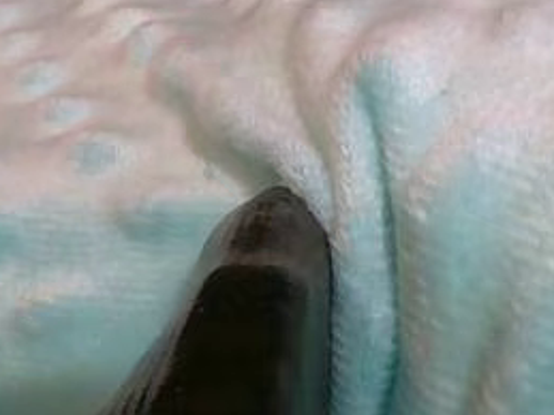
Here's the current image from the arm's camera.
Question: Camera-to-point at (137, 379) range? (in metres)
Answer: 0.073

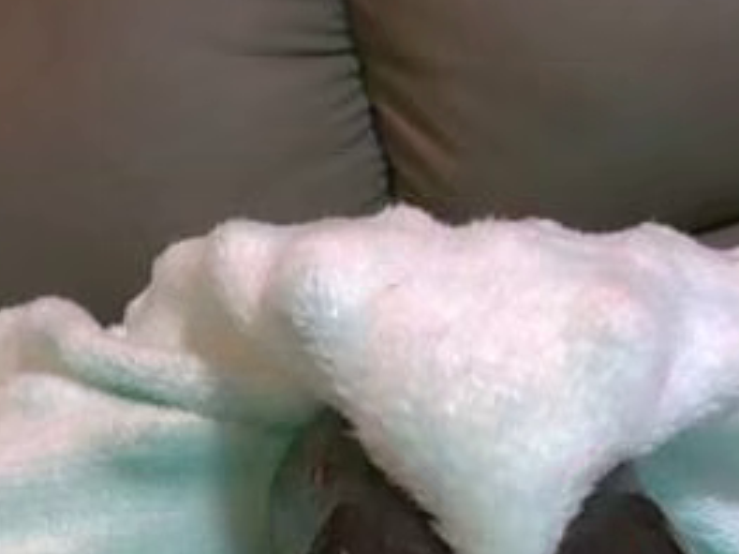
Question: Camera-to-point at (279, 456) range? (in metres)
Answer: 0.105

